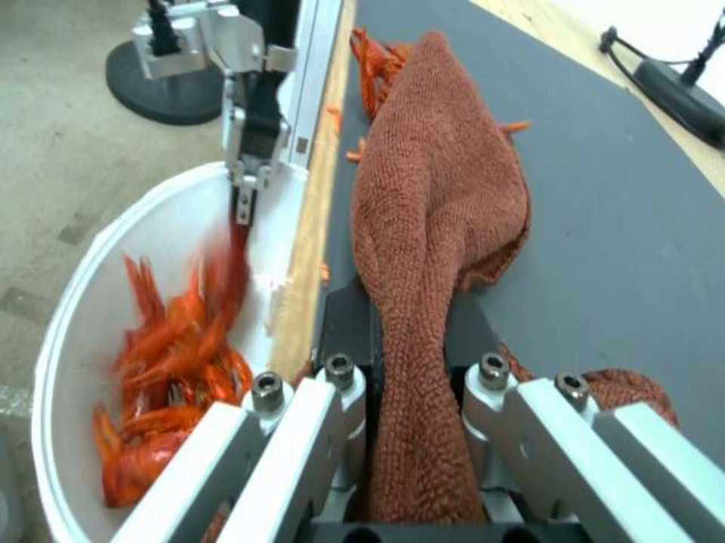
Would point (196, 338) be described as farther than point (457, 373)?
Yes

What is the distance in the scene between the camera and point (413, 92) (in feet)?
0.484

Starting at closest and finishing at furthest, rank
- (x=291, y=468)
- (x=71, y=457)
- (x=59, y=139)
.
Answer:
(x=291, y=468), (x=71, y=457), (x=59, y=139)

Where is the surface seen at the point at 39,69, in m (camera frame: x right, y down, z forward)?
(-1.080, -0.509, 1.212)

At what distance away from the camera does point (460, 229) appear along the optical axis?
0.131 m

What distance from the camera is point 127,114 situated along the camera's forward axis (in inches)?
48.49

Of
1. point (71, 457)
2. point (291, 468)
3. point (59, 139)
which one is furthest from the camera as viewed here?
point (59, 139)

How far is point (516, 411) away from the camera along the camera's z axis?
7.7cm

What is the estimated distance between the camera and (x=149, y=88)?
4.219 ft

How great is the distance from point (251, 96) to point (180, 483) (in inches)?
9.01

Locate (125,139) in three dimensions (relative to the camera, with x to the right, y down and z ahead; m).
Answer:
(-0.768, -0.323, 1.171)

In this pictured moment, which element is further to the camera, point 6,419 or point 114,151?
point 114,151

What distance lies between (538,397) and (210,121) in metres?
1.473

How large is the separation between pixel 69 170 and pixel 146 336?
1.064 m

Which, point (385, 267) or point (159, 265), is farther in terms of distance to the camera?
point (159, 265)

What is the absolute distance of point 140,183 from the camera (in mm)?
1097

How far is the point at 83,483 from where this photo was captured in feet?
0.699

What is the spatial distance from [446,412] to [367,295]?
3.9 centimetres

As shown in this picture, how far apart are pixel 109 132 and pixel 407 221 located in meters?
1.374

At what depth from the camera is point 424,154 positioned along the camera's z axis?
5.24 inches

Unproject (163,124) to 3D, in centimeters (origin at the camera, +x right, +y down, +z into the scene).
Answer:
(-69.1, -38.4, 125.5)

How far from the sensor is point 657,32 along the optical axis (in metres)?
0.753

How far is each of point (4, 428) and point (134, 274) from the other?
719mm
